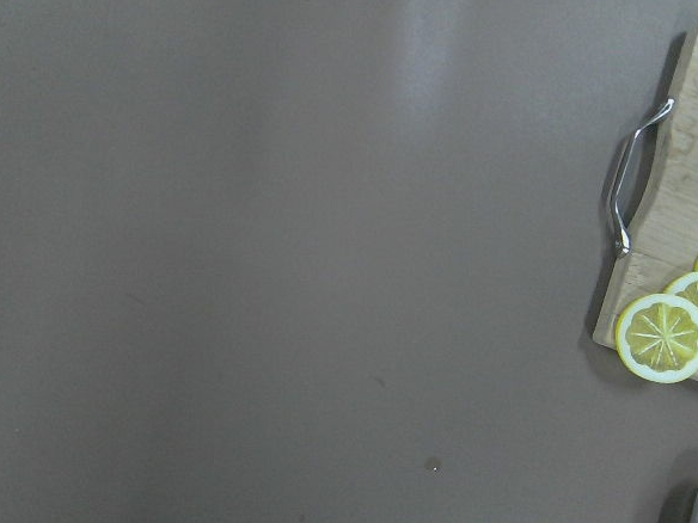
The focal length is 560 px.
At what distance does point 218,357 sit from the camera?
0.354 metres

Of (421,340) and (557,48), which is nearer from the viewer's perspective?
(421,340)

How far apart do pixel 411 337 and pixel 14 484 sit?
26.4 cm

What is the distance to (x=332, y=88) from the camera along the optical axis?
37.5 centimetres

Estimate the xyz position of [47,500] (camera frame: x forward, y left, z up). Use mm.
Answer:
(336, 186, -148)

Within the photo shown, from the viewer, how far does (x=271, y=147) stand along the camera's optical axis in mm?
368

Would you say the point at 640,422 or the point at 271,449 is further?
the point at 640,422

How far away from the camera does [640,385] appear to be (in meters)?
0.380

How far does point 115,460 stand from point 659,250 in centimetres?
37.8

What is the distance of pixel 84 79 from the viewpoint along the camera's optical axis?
0.360 metres

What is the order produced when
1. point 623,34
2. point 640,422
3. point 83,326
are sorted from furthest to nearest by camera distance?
point 623,34
point 640,422
point 83,326

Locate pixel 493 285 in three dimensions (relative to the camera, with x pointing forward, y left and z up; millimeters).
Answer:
(375, -97, -16)

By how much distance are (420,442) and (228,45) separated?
0.291 m

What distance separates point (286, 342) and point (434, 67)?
8.33 inches

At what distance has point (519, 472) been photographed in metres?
0.367

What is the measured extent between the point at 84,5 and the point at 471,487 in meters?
0.406

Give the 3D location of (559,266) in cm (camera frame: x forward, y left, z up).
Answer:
(38.1, -14.3, -0.4)

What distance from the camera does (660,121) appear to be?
1.291 ft

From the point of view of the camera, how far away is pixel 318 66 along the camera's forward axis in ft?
1.233

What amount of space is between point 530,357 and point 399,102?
0.634 feet

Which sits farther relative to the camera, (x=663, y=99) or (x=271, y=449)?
(x=663, y=99)

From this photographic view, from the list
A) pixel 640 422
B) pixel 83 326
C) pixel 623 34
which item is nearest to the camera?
pixel 83 326

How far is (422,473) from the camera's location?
361mm
